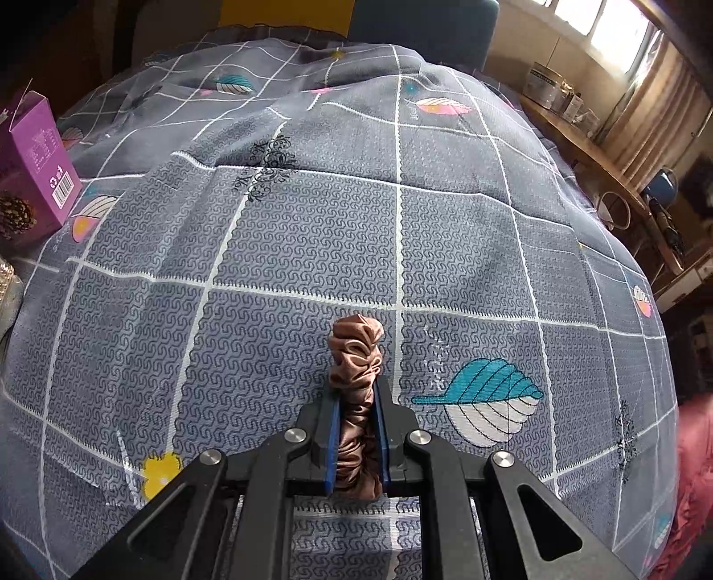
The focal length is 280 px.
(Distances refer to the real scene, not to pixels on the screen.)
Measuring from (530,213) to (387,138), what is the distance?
0.151m

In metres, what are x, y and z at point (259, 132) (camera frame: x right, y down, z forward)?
(-0.084, -0.158, 0.192)

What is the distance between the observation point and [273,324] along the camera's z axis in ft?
0.433

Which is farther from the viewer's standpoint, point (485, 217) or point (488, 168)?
point (488, 168)

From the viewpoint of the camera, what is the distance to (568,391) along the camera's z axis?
5.45 inches

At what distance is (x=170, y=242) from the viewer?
0.140m

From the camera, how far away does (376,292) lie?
0.149 m

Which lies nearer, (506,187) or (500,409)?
(500,409)

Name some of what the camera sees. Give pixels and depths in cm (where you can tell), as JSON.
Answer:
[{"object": "grey patterned bedspread", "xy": [312, 232], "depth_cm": 16.0}, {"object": "pine cone", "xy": [16, 217]}, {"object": "purple carton", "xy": [38, 156]}, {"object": "brown satin scrunchie", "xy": [355, 353], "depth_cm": 10.5}, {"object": "wooden side shelf", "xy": [593, 147]}]

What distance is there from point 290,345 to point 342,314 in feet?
0.101

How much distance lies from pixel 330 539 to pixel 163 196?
9.10 inches

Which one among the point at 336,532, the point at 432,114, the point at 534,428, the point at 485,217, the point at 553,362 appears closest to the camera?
the point at 336,532

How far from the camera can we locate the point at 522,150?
0.779ft

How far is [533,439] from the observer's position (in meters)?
0.121

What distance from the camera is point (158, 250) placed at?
136 millimetres

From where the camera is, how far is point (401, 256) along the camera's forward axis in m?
0.163

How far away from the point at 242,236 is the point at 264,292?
0.043 metres

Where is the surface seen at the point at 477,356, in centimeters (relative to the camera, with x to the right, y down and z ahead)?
(6.9, 2.5, 14.1)
